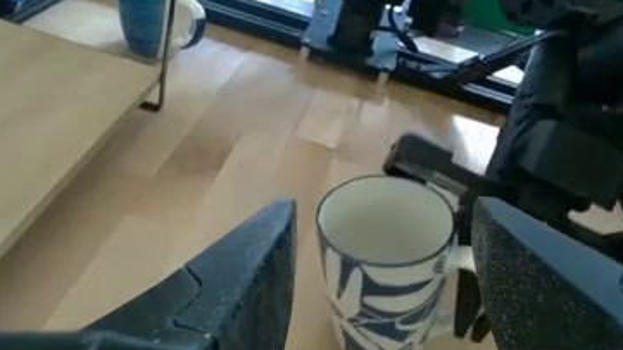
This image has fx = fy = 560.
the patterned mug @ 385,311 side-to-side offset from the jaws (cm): right by 2.1
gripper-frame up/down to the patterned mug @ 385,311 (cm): down by 16.2
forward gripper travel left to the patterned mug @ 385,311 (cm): 17.5
